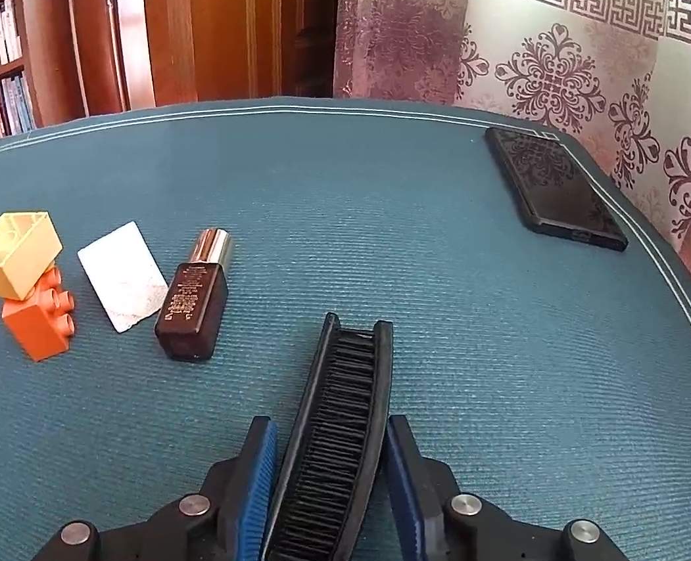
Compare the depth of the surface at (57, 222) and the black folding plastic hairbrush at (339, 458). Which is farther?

the surface at (57, 222)

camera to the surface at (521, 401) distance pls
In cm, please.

13.8 cm

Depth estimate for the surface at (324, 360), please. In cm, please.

12.7 cm

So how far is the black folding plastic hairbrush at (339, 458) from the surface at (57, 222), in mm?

243 mm

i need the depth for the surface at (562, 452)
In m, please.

0.121 m

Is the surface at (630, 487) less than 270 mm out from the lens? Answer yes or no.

yes

